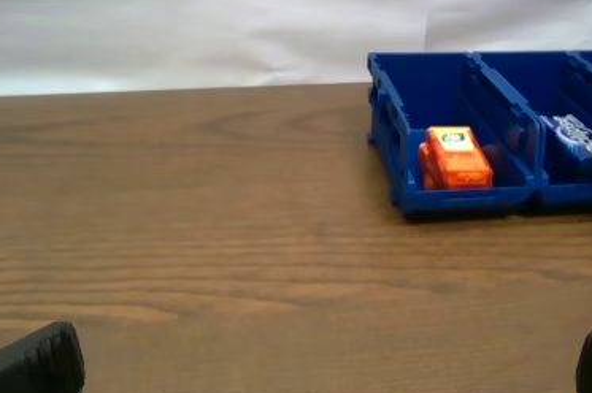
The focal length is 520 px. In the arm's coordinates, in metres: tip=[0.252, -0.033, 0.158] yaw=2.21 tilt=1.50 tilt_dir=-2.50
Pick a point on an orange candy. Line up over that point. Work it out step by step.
Orange candy: pixel (451, 159)
Spot straight below the gripper: below the image
Gap right in the image ≈ 0.086 m
Gap up in the image ≈ 0.283 m
Image right, in the arm's axes = (cos(yaw), sin(yaw)) = (cos(2.21), sin(2.21)) = (-0.597, 0.803)
Image up, in the arm's axes = (-sin(yaw), cos(yaw)) = (-0.803, -0.597)
Move = gap right × image right + gap up × image up = 0.086 × (-0.597, 0.803) + 0.283 × (-0.803, -0.597) = (-0.279, -0.100) m
New position = tip + move = (0.252, -0.033) + (-0.279, -0.100) = (-0.027, -0.133) m
Distance to move = √((-0.279)² + (-0.100)²) = 0.296 m
Lined up already (within 0.02 m)? 0.296 ≥ 0.02, so no
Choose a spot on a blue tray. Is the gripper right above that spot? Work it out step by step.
Blue tray: pixel (486, 91)
Spot straight below the gripper: below the image
Gap right in the image ≈ 0.121 m
Gap up in the image ≈ 0.355 m
Image right, in the arm's axes = (cos(yaw), sin(yaw)) = (cos(2.21), sin(2.21)) = (-0.597, 0.803)
Image up, in the arm's axes = (-sin(yaw), cos(yaw)) = (-0.803, -0.597)
Move = gap right × image right + gap up × image up = 0.121 × (-0.597, 0.803) + 0.355 × (-0.803, -0.597) = (-0.357, -0.115) m
New position = tip + move = (0.252, -0.033) + (-0.357, -0.115) = (-0.105, -0.148) m
Distance to move = √((-0.357)² + (-0.115)²) = 0.375 m
Lined up (within 0.02 m)? 0.375 ≥ 0.02, so no
